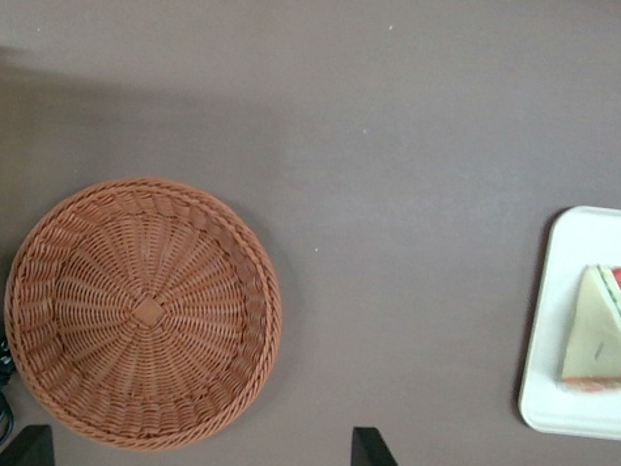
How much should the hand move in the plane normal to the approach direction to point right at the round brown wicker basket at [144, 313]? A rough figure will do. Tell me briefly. Move 98 millimetres to the left and 62 millimetres down.
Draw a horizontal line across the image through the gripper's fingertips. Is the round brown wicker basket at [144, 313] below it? No.
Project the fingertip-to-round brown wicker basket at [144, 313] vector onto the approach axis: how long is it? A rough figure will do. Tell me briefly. 407 millimetres ahead.
